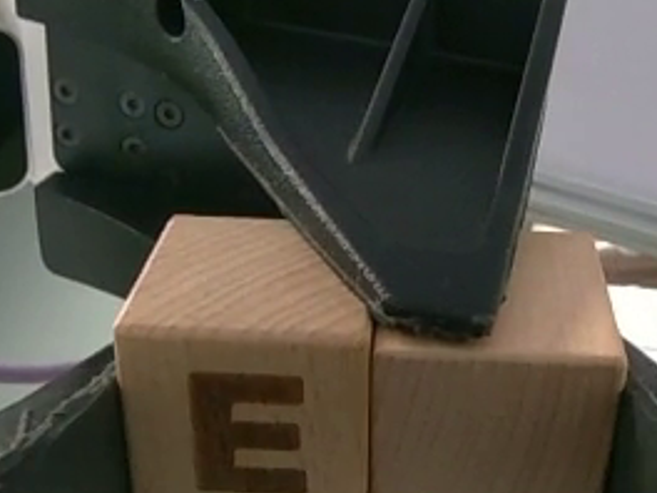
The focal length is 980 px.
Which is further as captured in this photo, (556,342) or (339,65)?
(339,65)

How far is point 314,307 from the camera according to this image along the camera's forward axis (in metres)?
0.12

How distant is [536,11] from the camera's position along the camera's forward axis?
0.533 ft

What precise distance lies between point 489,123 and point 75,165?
0.340 feet

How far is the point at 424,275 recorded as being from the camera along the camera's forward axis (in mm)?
113

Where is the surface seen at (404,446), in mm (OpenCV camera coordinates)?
(9, 24, 116)

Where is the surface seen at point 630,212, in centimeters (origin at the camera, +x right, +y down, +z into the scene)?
(25.6, -2.9, 80.8)

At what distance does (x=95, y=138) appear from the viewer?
0.21m

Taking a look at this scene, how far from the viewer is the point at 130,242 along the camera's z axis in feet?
0.65

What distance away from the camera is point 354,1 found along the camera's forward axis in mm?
170

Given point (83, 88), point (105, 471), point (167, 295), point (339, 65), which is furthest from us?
point (83, 88)

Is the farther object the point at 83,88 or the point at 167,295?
the point at 83,88

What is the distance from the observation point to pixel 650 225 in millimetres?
799

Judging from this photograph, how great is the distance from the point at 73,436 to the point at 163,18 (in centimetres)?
8.7

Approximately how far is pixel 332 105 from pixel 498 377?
5.6 cm

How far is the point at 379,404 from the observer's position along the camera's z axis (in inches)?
4.46

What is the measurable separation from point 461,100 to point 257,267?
0.158 ft

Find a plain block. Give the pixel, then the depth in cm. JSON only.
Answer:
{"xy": [493, 419], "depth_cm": 11.3}
